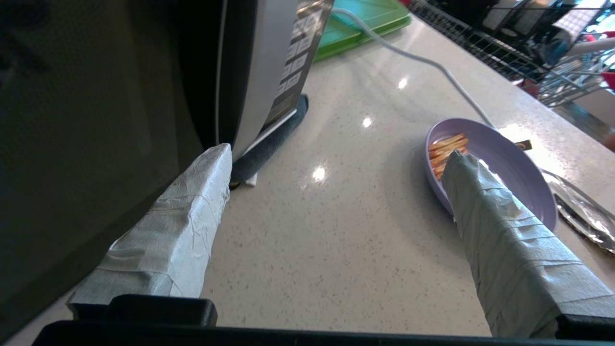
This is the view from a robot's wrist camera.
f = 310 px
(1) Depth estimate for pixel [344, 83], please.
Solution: The camera is 451 millimetres from pixel [344, 83].
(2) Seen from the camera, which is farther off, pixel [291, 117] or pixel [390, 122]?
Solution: I'd go with pixel [390, 122].
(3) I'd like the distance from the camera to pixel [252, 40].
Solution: Roughly 149 millimetres from the viewpoint.
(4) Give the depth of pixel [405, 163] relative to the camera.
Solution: 403 millimetres.
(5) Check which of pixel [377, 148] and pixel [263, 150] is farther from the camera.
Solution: Pixel [377, 148] is more distant.
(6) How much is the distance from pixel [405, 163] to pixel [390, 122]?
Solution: 69 millimetres or so.
